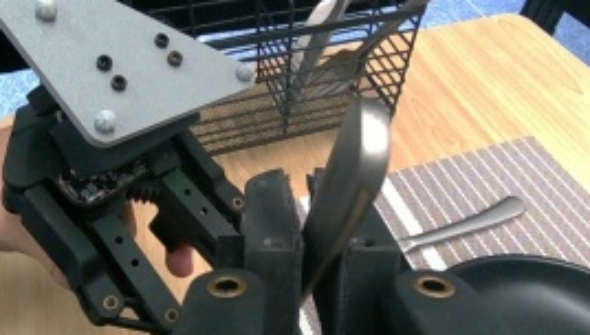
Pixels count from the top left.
Which is closer to where the photo was taken from, point (414, 9) or point (62, 104)?
point (62, 104)

How much farther from the viewer is point (414, 252) than point (276, 283) in cm?
28.4

So how far away from us is point (113, 93) in this picture in cm?
13.0

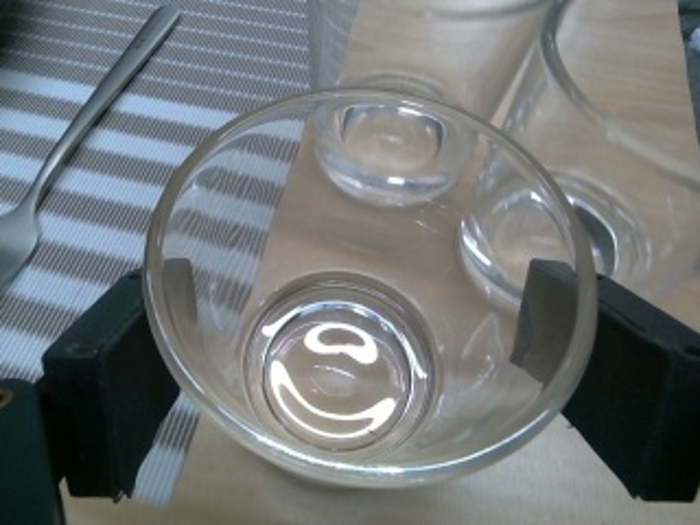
Which is closer to where the photo was taken from, point (655, 427) or point (108, 191)?
point (655, 427)

How much farther from the viewer is point (222, 27) than point (14, 224) in cm?
6.4

So how far away from us is point (141, 416) in this picture in cm?
7.4

